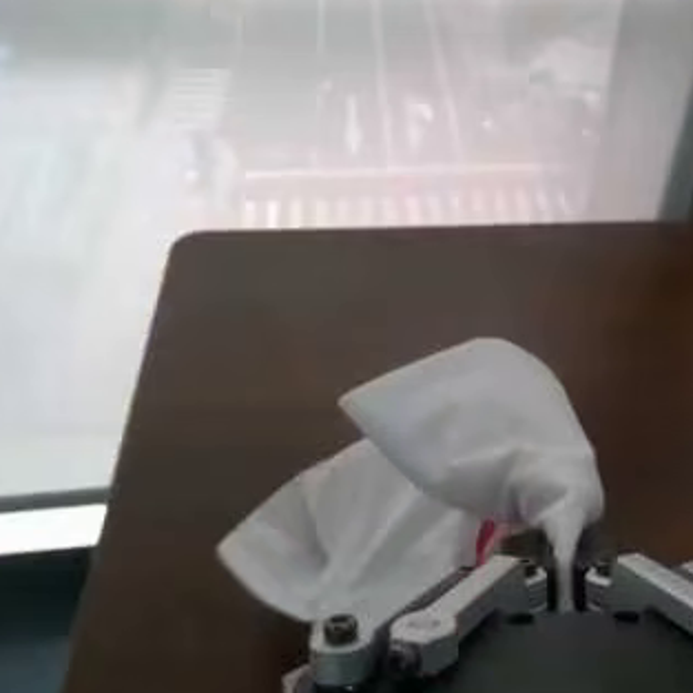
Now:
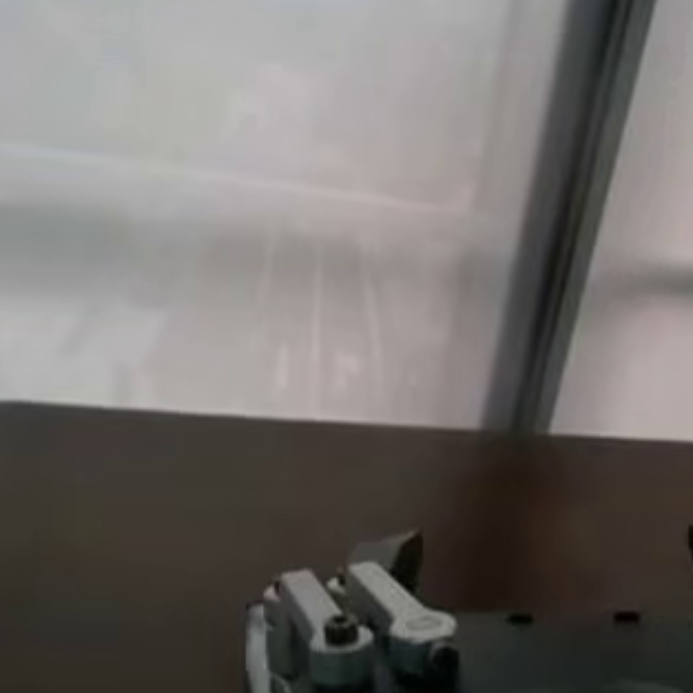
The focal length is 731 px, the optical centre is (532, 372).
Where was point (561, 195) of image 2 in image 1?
out of view
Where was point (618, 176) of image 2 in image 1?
out of view
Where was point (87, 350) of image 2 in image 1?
[246, 159]
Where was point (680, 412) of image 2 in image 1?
out of view
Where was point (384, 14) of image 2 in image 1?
out of view
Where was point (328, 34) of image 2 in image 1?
out of view
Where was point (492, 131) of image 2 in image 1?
out of view
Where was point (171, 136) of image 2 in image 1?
out of view
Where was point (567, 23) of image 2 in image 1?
out of view
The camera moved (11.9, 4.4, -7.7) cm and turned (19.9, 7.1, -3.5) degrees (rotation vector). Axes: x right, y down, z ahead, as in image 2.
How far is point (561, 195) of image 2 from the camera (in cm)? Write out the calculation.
In image 1: out of view, so can't triangulate
Depth: about 88.5 cm
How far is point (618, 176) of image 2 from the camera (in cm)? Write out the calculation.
In image 1: out of view, so can't triangulate
Depth: about 87.5 cm
